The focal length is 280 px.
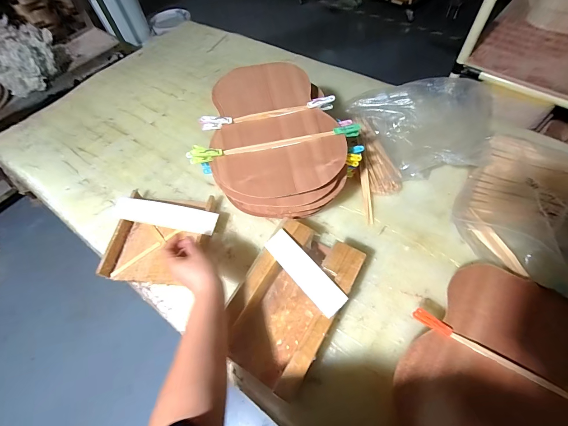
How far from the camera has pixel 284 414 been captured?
1.499 feet

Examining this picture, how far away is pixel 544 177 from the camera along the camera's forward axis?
0.575 m

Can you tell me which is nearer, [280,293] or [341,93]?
[280,293]

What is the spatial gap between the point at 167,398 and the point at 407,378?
0.330 meters

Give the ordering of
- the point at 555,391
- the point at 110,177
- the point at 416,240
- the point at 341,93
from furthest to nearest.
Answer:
the point at 341,93 > the point at 110,177 > the point at 416,240 > the point at 555,391

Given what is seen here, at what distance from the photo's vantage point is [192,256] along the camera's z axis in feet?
1.513

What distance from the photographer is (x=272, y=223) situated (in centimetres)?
63.0

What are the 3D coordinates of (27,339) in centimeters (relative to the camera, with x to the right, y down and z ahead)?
(-131.8, 65.1, 144.6)

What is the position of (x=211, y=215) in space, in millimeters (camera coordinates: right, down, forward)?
(-158, 4, 610)

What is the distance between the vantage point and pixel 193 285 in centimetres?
43.0

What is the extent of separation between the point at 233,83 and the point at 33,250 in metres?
1.775

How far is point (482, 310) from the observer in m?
0.450

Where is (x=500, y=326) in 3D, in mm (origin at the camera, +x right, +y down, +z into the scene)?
(340, 177, 440)

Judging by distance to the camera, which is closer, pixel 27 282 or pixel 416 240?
pixel 416 240

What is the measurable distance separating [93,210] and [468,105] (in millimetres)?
972

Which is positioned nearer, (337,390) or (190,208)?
(337,390)

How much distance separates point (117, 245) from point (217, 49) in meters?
0.794

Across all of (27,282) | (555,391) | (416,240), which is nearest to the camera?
(555,391)

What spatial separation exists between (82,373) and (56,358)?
0.501ft

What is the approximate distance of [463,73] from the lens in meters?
0.856

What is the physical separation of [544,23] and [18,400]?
2.624 m

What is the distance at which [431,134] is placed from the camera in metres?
0.665

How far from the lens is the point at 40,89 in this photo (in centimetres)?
144.0
